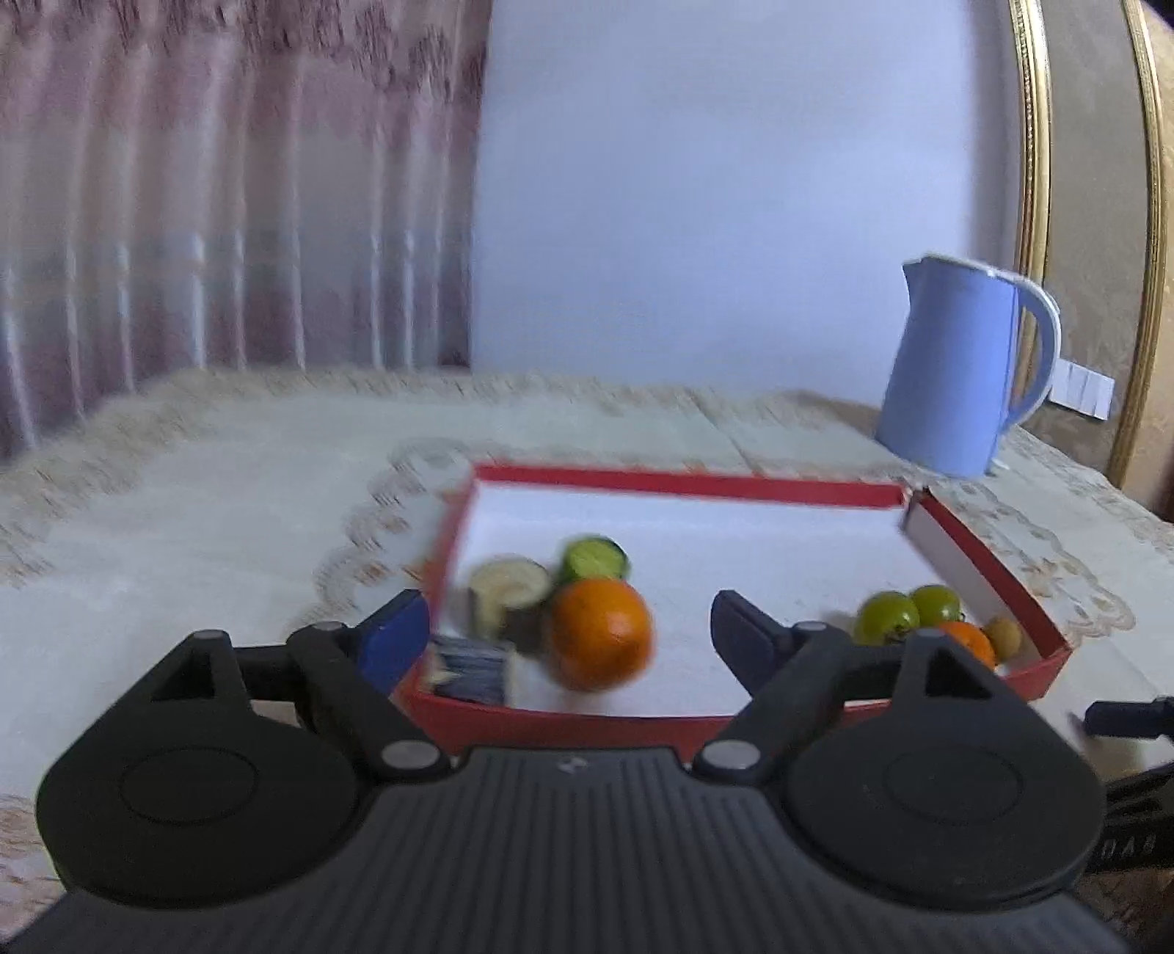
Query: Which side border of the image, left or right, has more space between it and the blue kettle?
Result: Left
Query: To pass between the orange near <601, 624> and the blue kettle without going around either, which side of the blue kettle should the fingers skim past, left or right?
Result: Left
